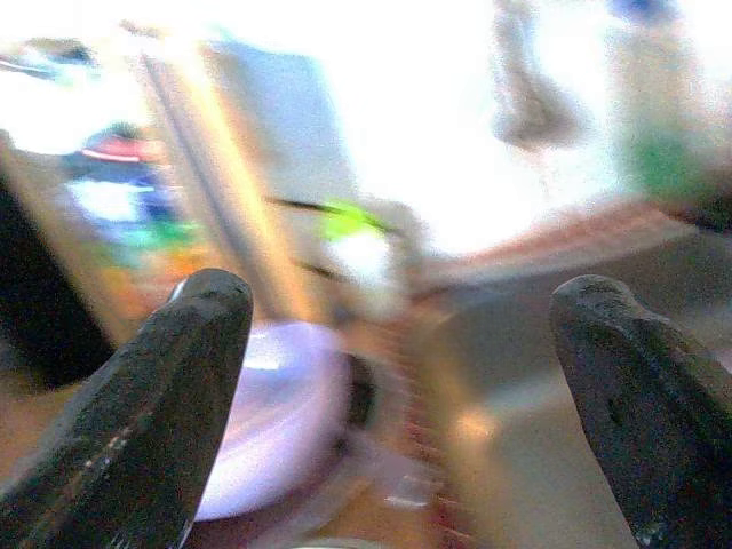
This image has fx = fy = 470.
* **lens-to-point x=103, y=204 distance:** 31.5 cm
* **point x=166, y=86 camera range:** 29.8 cm
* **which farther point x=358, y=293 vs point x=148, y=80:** Point x=358, y=293
